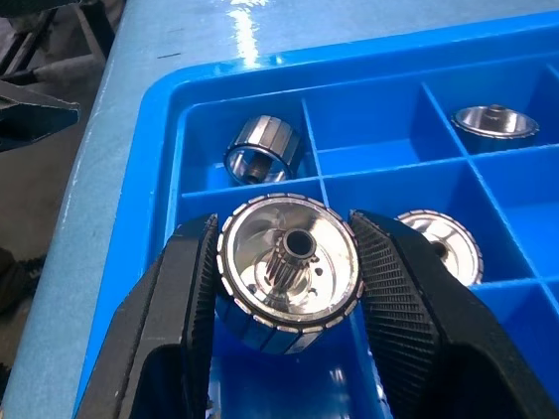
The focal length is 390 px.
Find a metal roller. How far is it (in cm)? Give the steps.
Location: (287, 249)
Edge pixels: (288, 353), (291, 194)
Span in pixels = sqrt((291 - 288)^2 + (353 - 194)^2) = 159 px
Real span: about 3.7 cm
Distance from the camera = focal length * real span / span in pixels = 390 * 3.7 / 159 = 9.1 cm
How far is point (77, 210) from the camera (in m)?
0.211
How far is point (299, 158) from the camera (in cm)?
17.8
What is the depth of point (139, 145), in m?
0.153
